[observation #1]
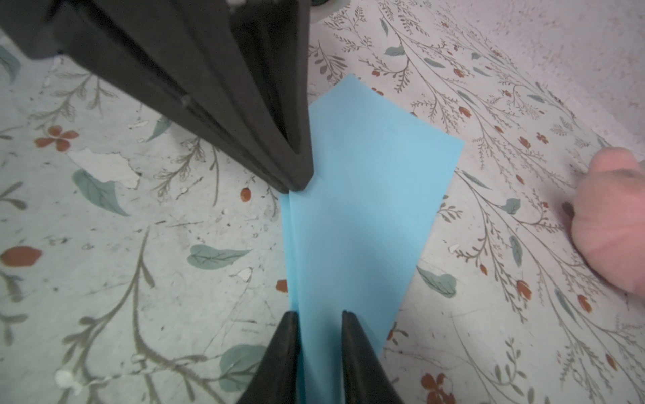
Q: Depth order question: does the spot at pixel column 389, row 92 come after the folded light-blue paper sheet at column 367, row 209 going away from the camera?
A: yes
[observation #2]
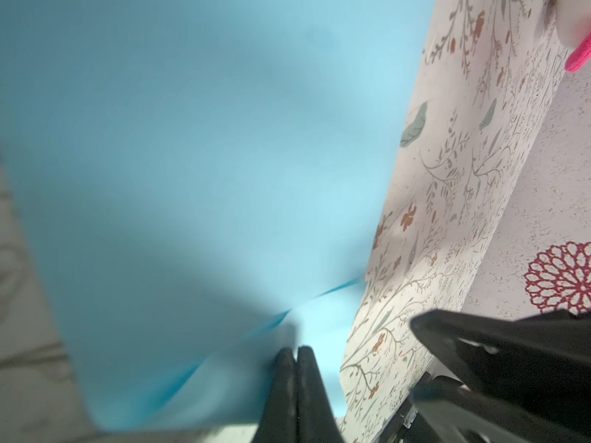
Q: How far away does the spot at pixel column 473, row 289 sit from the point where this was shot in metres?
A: 0.610 meters
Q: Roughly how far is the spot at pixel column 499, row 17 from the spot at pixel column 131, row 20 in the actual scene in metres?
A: 0.188 meters
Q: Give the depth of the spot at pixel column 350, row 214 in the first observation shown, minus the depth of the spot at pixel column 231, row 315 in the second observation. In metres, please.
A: 0.063 meters
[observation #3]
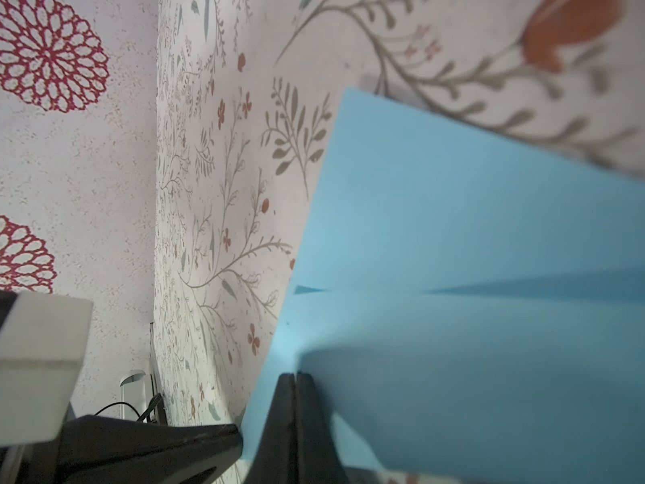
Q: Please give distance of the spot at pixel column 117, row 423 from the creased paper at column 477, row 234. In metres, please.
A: 0.166 meters
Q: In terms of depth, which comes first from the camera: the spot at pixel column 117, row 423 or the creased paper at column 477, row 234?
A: the creased paper at column 477, row 234
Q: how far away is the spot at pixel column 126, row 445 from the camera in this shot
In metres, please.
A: 0.117 meters
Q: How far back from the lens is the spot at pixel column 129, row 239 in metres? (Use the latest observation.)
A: 0.536 meters
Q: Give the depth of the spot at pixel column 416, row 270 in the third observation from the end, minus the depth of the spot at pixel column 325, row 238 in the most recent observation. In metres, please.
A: 0.042 meters
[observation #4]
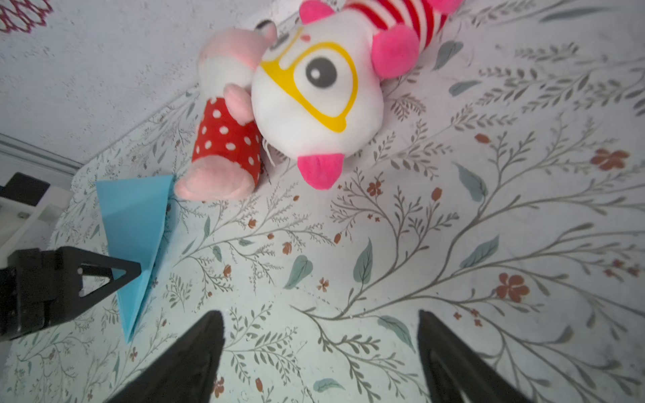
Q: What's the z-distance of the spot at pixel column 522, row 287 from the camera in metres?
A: 0.132 meters
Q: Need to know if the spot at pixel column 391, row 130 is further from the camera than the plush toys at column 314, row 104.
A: yes
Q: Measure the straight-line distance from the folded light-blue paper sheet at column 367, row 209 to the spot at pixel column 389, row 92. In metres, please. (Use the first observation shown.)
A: 0.129 meters
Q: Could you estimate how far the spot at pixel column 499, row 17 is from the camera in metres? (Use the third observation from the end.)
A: 0.137 meters
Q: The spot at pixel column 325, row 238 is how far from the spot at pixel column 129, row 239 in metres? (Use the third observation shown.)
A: 0.606 meters
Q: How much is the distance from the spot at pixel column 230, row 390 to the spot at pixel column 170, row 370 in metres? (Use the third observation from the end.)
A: 0.025 meters
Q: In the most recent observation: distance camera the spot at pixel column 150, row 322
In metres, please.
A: 0.270 meters
